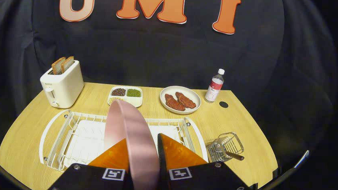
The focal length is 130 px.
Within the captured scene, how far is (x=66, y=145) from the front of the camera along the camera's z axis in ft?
0.941

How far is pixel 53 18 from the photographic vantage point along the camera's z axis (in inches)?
15.34

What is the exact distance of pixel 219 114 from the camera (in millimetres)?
573

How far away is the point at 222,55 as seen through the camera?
0.683m

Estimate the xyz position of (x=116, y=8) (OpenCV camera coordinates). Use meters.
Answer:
(-0.235, -0.470, 0.454)

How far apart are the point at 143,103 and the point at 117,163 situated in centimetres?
48.7

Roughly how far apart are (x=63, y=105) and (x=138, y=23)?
548 mm

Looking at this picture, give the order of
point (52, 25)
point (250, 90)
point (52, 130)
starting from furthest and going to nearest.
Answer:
1. point (250, 90)
2. point (52, 25)
3. point (52, 130)

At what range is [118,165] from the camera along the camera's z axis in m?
0.082

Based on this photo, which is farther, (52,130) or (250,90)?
(250,90)

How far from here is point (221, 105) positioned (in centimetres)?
63.2

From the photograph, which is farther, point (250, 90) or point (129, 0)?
point (250, 90)

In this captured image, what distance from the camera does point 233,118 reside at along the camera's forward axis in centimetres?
55.7

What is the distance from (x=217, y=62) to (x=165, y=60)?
30.9 cm

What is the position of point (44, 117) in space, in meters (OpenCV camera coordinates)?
(-0.488, 0.128, 0.341)

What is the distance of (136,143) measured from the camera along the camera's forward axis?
99mm

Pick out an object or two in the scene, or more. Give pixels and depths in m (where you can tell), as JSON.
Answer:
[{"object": "white wire dish rack", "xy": [74, 136]}, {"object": "small wire basket", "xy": [226, 147]}, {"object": "water bottle", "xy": [215, 86]}, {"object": "white toaster", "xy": [62, 86], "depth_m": 0.356}, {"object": "pink plate", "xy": [131, 140], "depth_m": 0.100}]

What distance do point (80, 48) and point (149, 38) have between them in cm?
40.2
